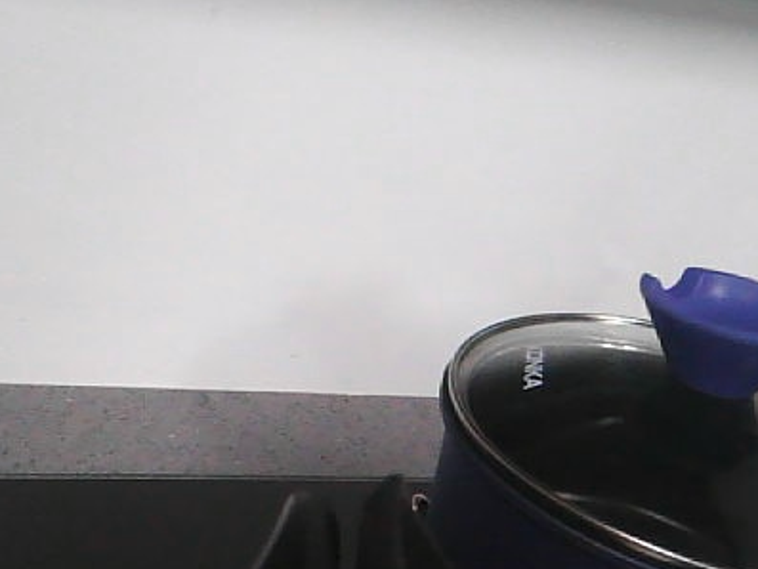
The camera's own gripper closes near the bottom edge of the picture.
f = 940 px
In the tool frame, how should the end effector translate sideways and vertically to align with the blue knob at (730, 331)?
You'd move 11.5 cm to the right and 3.8 cm down.
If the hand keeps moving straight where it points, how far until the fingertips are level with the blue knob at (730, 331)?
Estimated 16.2 cm.
